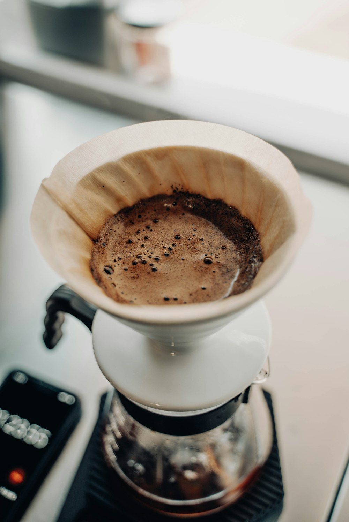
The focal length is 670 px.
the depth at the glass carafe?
about 40.9 cm
